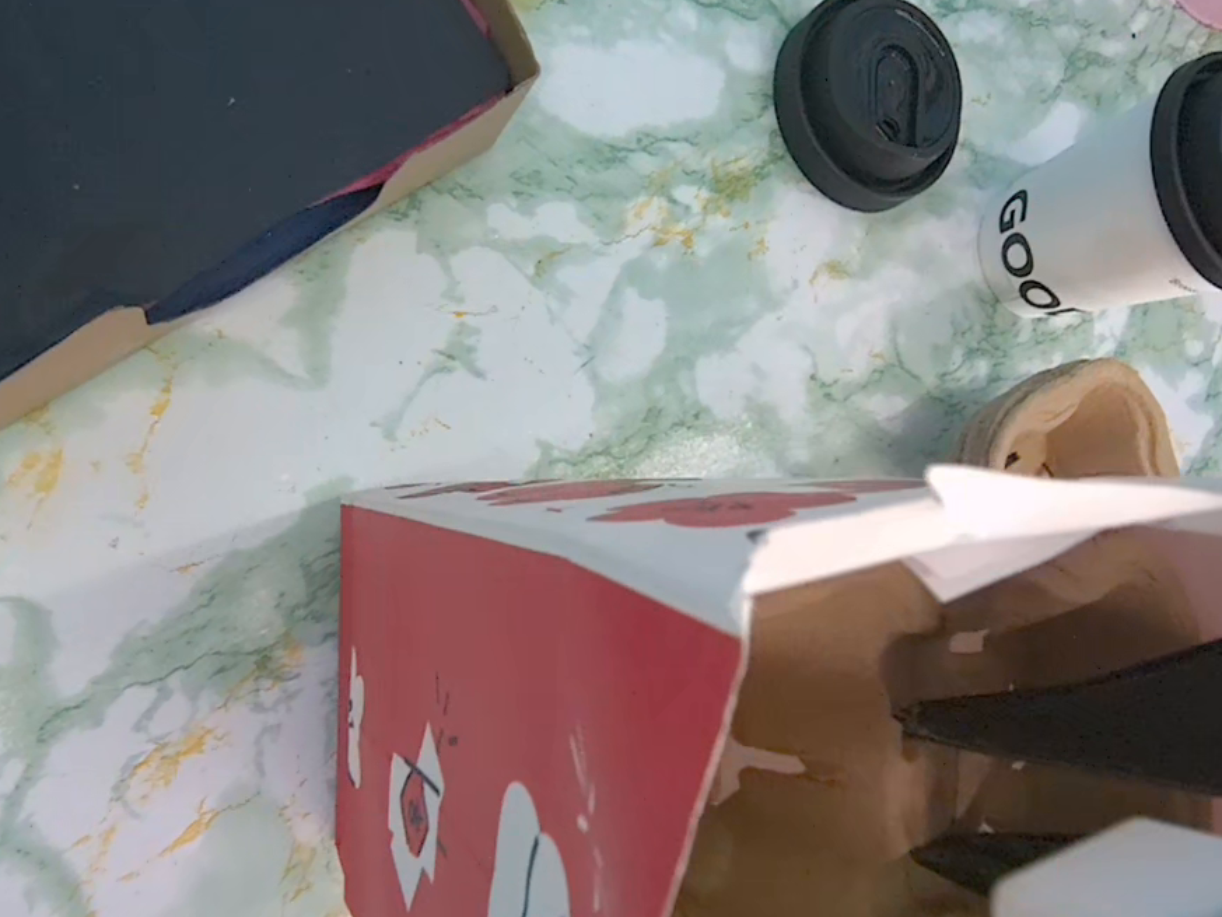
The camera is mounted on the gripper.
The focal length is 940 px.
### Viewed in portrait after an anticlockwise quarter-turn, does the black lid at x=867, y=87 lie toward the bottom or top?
Top

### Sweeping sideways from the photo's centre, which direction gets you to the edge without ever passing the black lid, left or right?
Left

